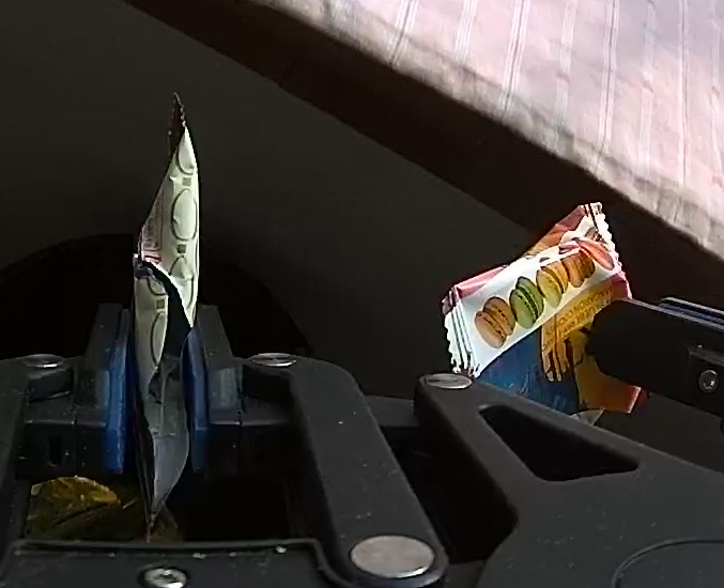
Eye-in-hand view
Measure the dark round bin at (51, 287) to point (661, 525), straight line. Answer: approximately 17.8 inches
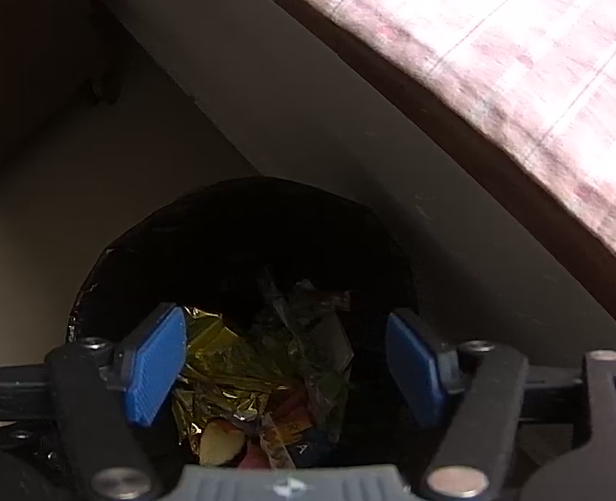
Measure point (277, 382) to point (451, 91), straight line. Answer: approximately 16.3 inches
